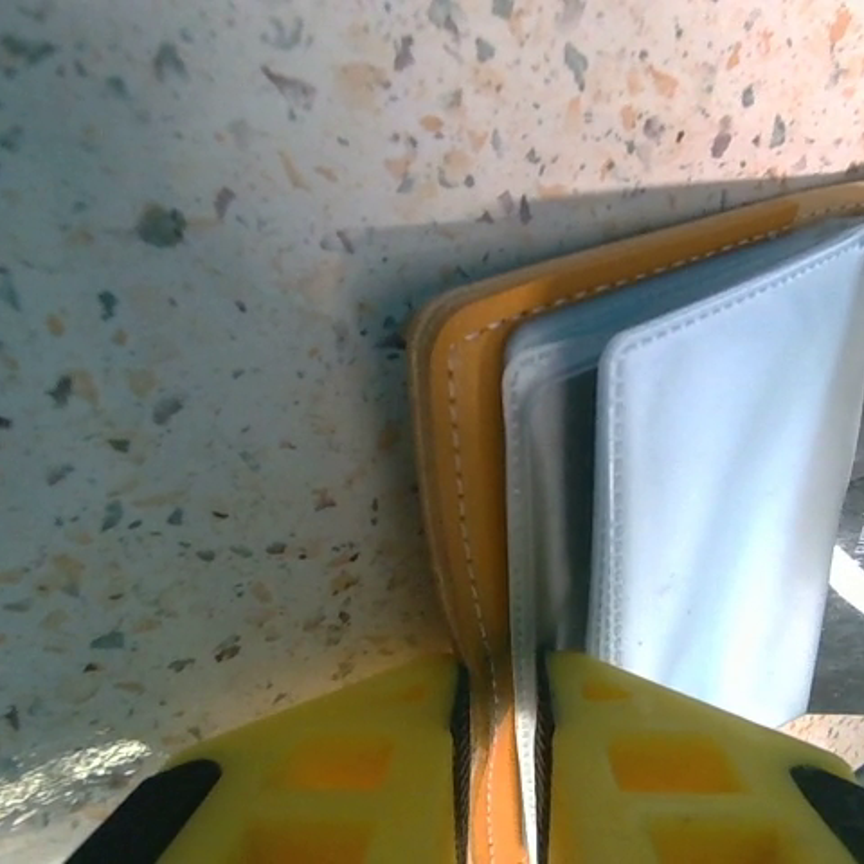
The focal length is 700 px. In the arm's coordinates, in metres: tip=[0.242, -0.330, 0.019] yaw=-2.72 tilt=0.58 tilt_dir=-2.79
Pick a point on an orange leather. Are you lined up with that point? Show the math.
Orange leather: pixel (459, 333)
Spot straight below the gripper: (502, 688)
Gap right in the image ≈ -0.003 m
Gap up in the image ≈ 0.050 m
Image right, in the arm's axes = (cos(yaw), sin(yaw)) = (cos(-2.72), sin(-2.72)) = (-0.912, -0.409)
Image up, in the arm's axes = (-sin(yaw), cos(yaw)) = (0.409, -0.912)
Move = gap right * image right + gap up * image up = -0.003 * (-0.912, -0.409) + 0.050 * (0.409, -0.912) = (0.023, -0.044) m
New position = tip + move = (0.242, -0.330) + (0.023, -0.044) = (0.265, -0.374) m
Distance to move = sqrt(0.023^2 + (-0.044)^2) = 0.050 m
Lined up (within 0.02 m)? 0.050 >= 0.02, so no
